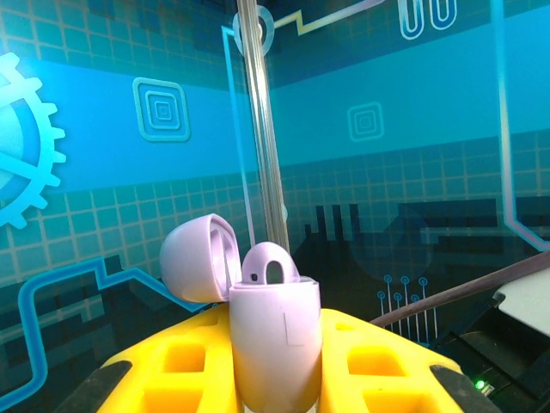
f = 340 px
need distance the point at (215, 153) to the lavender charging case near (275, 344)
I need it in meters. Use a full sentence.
Measured in 3D, the distance from the point at (215, 153) to the lavender charging case near (275, 344) is 0.697 meters.
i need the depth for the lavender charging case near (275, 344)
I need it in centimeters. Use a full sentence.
The z-distance from the camera to the lavender charging case near (275, 344) is 6.4 centimeters.
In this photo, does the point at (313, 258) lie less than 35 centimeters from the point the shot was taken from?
nope
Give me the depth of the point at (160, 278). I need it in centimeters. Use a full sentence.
The depth of the point at (160, 278) is 60.9 centimeters.
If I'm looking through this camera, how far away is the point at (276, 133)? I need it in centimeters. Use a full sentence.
The point at (276, 133) lies at roughly 84.1 centimeters from the camera.
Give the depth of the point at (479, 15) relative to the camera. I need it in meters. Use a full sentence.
The distance from the camera to the point at (479, 15) is 0.564 meters.
